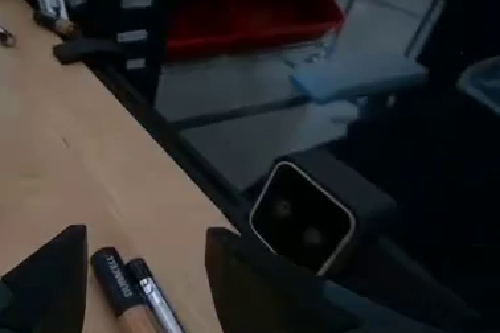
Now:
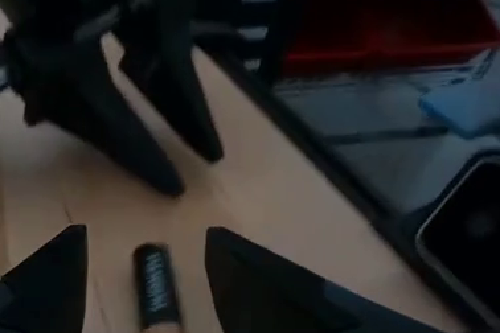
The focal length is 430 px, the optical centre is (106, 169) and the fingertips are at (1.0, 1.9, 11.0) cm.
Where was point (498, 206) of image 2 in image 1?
[292, 196]
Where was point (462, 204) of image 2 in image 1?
[274, 196]
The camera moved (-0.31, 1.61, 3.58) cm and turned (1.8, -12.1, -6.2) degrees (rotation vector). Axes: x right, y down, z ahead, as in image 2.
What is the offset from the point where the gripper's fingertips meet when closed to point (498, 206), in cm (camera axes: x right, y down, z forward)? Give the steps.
In image 1: (292, 196)
Lens distortion: small
With the camera's turn undone = (292, 196) rotated by (-1.8, 12.1, 6.2) degrees = (408, 242)
Parallax in x = 408 - 498 = -90 px
Pixels from centre = 408 - 106 = 302 px
Depth = (focal length × move right - pixels from centre × move ahead) / parallax = (430 × (-0.31) - 302 × 3.58) / (-90) = (-133.3 - 1081.16) / (-90) = -1214.46 / (-90) = 13.5 cm
Right of the camera ≈ 12.5 cm
Down from the camera ≈ 1.2 cm
From the fingertips = (right, down, depth) - fingertips = (12.5, 1.2, 13.5) - (1.0, 1.9, 11.0) = (11.5, -0.7, 2.5) cm
Between the fingers? no
